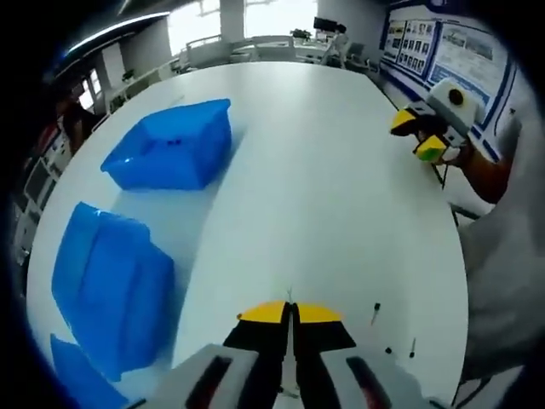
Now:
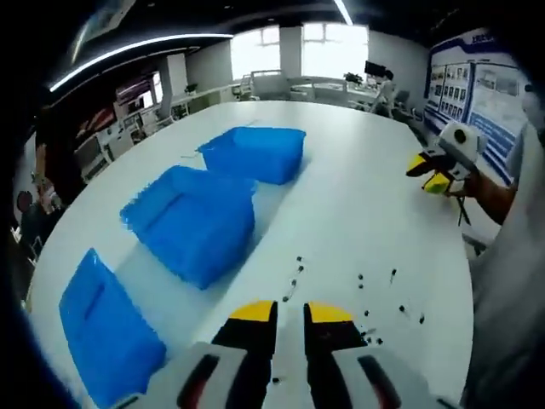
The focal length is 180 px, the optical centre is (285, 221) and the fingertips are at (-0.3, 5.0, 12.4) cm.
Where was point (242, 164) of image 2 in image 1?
[153, 171]
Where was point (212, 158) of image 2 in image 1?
[121, 174]
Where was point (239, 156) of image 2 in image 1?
[150, 160]
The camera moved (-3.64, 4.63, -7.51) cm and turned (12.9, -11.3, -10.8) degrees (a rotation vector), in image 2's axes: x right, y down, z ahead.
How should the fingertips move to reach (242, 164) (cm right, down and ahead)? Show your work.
Match in image 1: (153, 171)
Lens distortion: too large to triangulate
Depth by eye ≈ 26.7 cm
Right of the camera ≈ -6.8 cm
Down from the camera ≈ -8.9 cm
Offset = (right, down, depth) − fingertips = (-6.8, -8.9, 26.7) − (-0.3, 5.0, 12.4) = (-6.5, -13.9, 14.3) cm
Between the fingers? no
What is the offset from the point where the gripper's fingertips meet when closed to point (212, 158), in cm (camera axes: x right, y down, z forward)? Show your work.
Match in image 1: (121, 174)
Lens distortion: too large to triangulate
Depth by eye ≈ 27.8 cm
Right of the camera ≈ -12.5 cm
Down from the camera ≈ -10.8 cm
Offset = (right, down, depth) − fingertips = (-12.5, -10.8, 27.8) − (-0.3, 5.0, 12.4) = (-12.2, -15.8, 15.4) cm
Between the fingers? no
